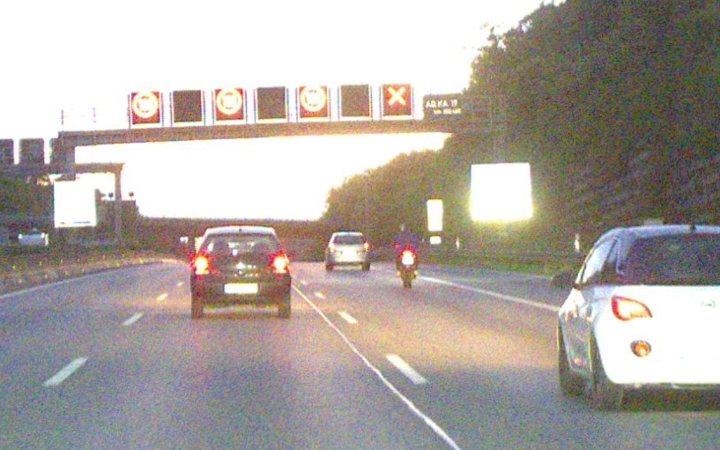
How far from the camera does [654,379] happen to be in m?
22.3

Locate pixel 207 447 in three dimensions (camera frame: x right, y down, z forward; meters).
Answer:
(-1.00, 1.45, 19.81)

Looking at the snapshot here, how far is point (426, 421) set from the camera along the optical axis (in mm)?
22482

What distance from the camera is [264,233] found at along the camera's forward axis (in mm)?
46567

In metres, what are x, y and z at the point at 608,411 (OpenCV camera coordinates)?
(1.94, 1.45, 23.67)

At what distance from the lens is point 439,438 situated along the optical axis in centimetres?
2069

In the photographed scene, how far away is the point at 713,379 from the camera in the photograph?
73.0 feet

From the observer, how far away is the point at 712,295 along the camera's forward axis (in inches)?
882

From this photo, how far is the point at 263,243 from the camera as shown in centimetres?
4647

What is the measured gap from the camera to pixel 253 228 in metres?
46.7

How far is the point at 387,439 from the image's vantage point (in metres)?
20.3
